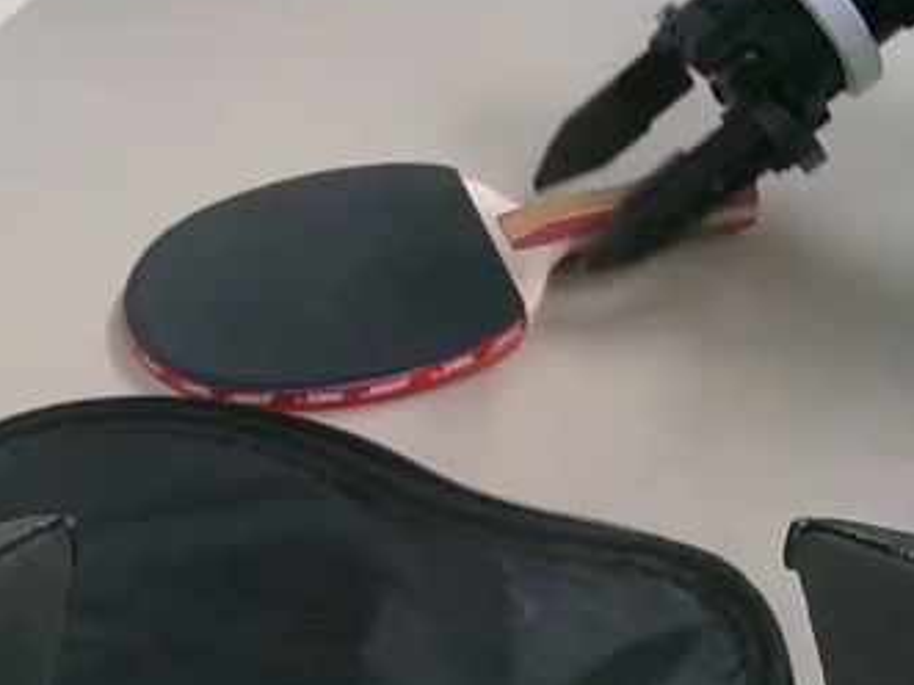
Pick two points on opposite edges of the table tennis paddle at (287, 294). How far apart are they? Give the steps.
Actual size ~ 16.3 cm
Endpoints: (125, 315), (558, 260)
Size in the image = sqrt((558 - 125)**2 + (315 - 260)**2) = 436 px
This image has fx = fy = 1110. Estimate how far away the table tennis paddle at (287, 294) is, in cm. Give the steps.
Depth = focal length * actual size / size in the image = 1110 * 16.3 / 436 = 41.5 cm
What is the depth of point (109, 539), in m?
0.328
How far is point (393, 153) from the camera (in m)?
0.493
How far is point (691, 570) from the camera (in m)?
0.298
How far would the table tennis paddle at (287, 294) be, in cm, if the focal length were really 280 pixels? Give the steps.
Depth = focal length * actual size / size in the image = 280 * 16.3 / 436 = 10.5 cm
